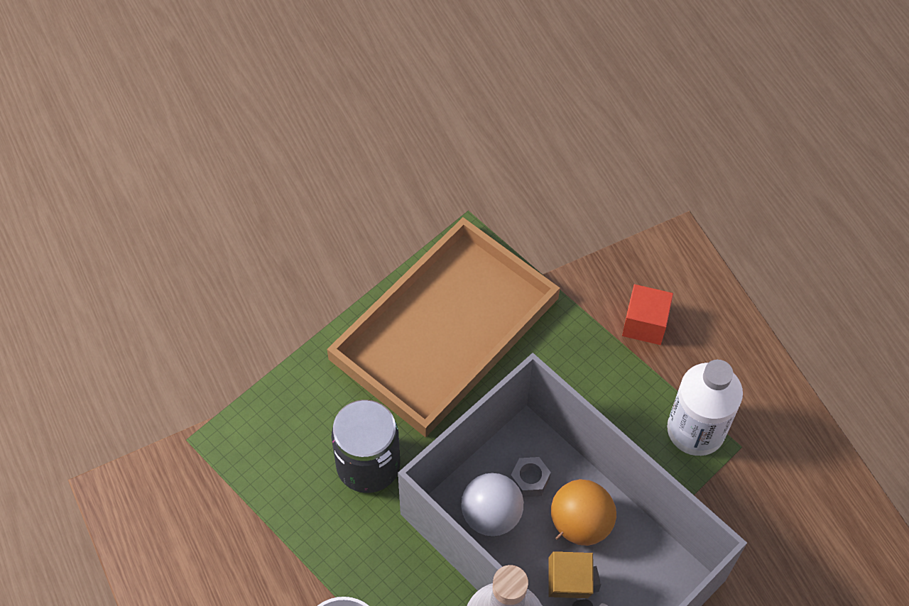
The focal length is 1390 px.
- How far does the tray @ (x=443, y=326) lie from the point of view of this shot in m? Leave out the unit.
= 1.65
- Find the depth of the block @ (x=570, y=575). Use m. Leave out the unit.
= 1.43
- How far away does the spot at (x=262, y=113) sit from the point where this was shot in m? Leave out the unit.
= 2.95
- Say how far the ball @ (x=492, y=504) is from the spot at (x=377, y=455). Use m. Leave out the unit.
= 0.13
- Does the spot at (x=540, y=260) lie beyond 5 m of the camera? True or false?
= False
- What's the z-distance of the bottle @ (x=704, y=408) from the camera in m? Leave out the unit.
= 1.49
